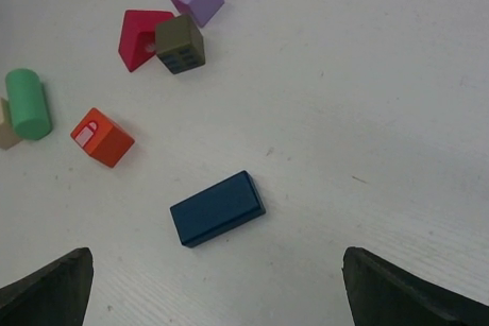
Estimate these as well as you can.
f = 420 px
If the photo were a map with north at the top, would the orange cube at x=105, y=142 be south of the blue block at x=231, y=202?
no
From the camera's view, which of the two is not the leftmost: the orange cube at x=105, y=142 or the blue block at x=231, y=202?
the blue block
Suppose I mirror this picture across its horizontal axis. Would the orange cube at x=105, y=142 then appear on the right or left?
left
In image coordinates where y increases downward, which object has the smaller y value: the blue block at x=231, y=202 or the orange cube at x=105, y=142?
the orange cube
